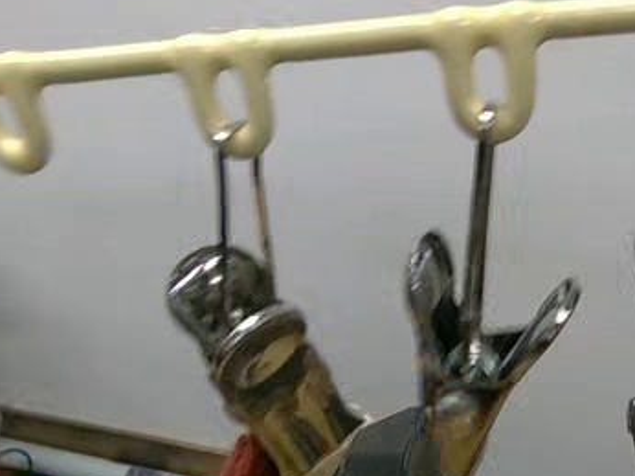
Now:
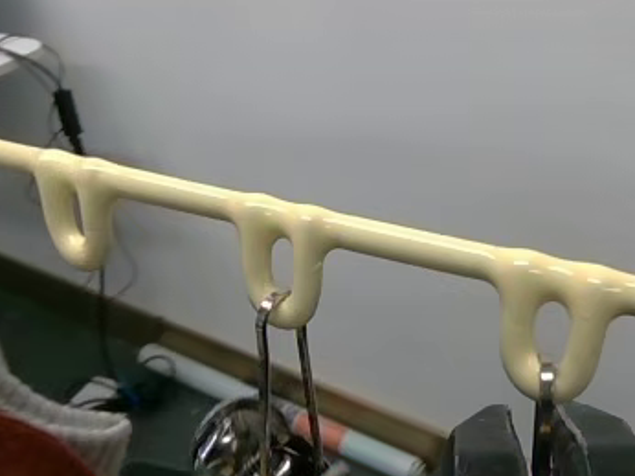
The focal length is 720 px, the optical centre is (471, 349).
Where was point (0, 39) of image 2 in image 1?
out of view
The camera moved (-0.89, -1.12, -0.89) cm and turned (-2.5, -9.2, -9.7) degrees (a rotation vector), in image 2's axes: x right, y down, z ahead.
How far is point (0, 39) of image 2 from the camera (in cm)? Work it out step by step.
In image 1: out of view, so can't triangulate
Depth ≈ 90.8 cm
